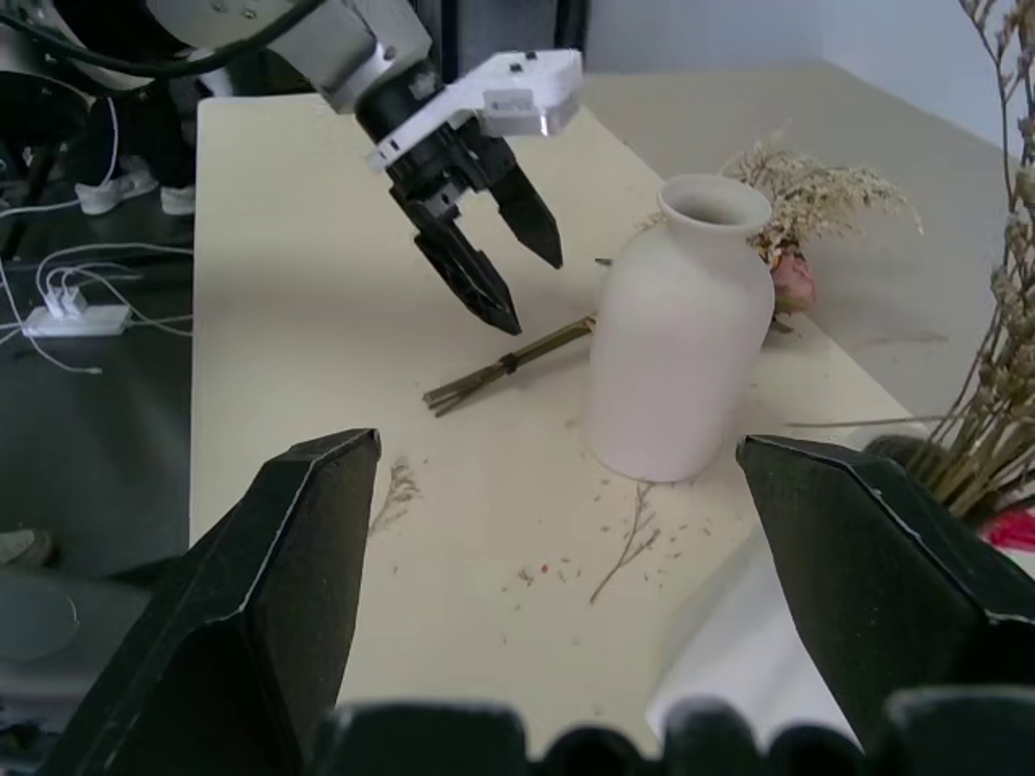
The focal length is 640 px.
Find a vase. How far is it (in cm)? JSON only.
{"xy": [684, 314], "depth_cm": 26.5}
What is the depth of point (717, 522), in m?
0.322
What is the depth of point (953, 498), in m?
0.152
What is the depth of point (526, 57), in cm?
28.7
